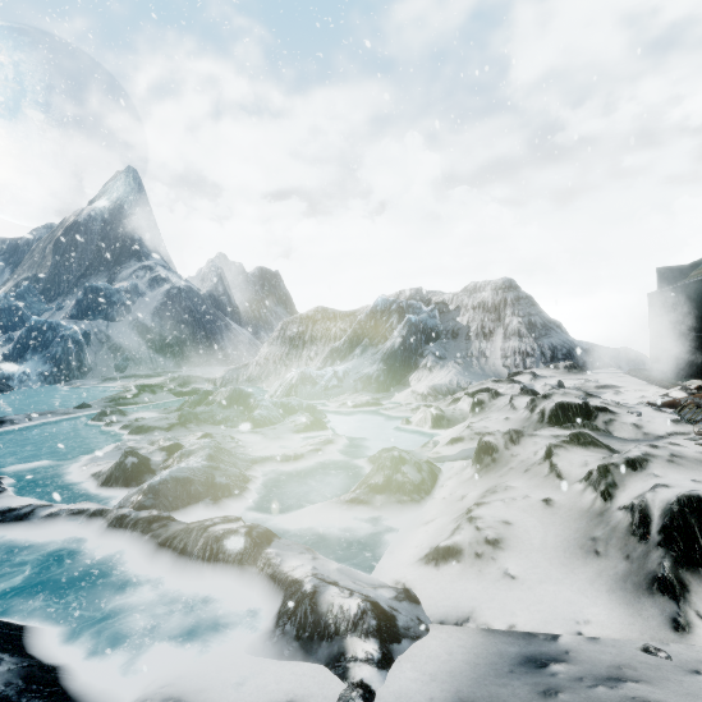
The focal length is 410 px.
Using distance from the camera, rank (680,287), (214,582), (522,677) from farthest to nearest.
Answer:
1. (680,287)
2. (214,582)
3. (522,677)

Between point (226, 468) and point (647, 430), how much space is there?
7.47 m

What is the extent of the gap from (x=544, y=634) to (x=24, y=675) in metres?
3.91

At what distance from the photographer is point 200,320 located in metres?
47.7

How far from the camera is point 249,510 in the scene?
6.60 meters

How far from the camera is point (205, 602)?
4.38 m

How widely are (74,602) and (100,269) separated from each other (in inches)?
2453

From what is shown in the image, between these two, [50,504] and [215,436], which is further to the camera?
[215,436]

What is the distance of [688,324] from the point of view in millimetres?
11796

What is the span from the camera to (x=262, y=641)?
3613 millimetres

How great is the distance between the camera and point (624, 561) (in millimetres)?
3621

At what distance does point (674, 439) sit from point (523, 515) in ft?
13.2

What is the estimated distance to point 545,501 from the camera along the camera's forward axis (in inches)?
189

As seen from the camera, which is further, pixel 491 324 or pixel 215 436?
pixel 491 324

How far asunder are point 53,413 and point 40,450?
17.6 feet

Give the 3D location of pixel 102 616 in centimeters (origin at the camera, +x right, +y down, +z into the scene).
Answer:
(-267, 286, 430)

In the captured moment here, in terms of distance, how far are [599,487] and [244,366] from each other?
2530 cm

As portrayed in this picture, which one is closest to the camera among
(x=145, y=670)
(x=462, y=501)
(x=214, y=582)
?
(x=145, y=670)

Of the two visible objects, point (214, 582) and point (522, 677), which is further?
point (214, 582)

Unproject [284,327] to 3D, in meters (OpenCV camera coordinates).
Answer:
(-4.82, -1.64, 29.13)

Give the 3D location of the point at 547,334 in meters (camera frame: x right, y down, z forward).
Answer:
(9.17, -0.78, 19.69)

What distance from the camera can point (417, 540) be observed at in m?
5.19

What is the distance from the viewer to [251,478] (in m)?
7.68
